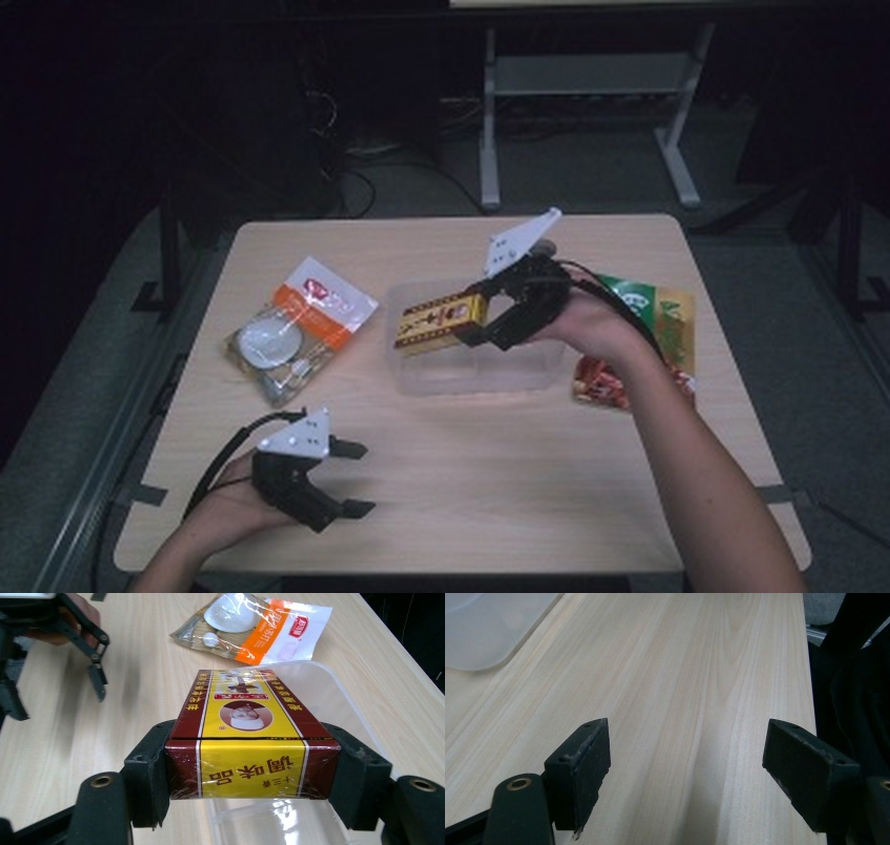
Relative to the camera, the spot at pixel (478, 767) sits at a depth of 5 inches.
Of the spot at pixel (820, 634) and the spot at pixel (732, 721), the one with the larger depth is the spot at pixel (820, 634).
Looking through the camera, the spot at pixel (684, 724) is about 6 inches away.
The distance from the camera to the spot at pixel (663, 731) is 6 inches.
